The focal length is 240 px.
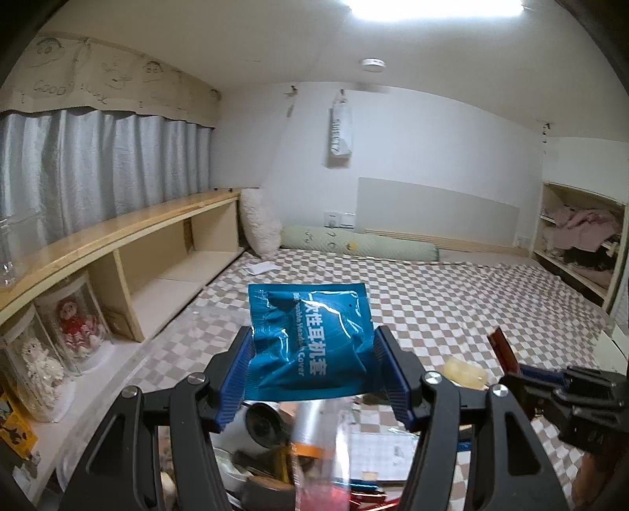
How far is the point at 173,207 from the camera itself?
673mm

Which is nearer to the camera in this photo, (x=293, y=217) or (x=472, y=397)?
(x=472, y=397)

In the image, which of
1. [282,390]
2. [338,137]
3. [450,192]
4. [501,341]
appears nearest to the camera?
[282,390]

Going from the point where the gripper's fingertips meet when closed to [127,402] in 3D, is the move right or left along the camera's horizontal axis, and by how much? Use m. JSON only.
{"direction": "left", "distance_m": 0.064}

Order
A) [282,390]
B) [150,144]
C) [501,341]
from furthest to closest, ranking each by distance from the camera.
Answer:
1. [150,144]
2. [501,341]
3. [282,390]

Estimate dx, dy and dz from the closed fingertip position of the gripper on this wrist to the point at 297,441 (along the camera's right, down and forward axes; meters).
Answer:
(-0.018, 0.179, 0.115)

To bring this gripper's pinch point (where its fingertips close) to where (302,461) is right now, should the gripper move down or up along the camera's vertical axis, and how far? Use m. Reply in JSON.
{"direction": "down", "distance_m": 0.199}

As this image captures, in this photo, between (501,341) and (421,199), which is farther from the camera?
(421,199)

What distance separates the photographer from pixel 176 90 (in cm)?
75.1

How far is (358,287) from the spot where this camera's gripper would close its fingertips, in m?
0.036

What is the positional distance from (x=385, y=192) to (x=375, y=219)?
16.9cm

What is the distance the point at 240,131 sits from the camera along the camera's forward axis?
47.21 inches

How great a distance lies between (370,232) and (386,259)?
21.0 cm

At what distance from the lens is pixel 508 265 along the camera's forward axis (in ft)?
3.735

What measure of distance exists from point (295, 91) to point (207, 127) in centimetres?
54.6

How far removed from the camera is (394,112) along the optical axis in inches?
42.18

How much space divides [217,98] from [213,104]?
0.063 metres

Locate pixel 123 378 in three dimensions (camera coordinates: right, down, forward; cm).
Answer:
(-43.7, 25.2, 38.8)

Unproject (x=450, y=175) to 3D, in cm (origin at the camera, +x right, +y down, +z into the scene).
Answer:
(80.7, -54.8, 116.8)

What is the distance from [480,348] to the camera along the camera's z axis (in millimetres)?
587

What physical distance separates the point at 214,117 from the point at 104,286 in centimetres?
118.6

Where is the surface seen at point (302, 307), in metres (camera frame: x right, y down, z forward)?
(-0.005, 0.018, 0.116)

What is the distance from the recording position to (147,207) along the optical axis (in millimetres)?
782

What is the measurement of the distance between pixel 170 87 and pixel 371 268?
1.293 meters

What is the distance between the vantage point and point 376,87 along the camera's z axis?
3.350 ft

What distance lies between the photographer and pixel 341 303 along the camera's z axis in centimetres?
12.1

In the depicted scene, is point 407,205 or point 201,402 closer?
point 201,402
